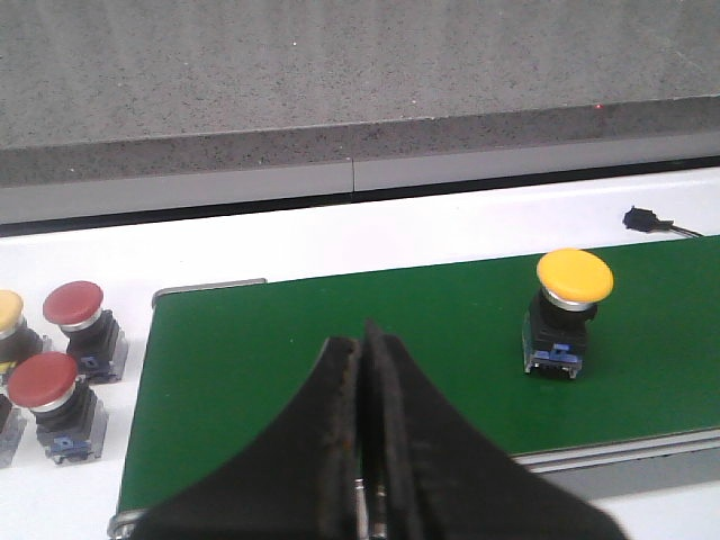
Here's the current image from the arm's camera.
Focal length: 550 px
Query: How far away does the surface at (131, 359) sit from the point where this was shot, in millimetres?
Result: 434 millimetres
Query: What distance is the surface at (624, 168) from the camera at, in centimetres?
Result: 60.7 centimetres
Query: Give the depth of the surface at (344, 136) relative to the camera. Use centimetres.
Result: 51.7 centimetres
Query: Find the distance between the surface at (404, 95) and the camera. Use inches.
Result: 21.5 inches
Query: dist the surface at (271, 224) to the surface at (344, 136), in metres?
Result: 0.114 metres
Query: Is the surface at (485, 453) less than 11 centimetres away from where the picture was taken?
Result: Yes
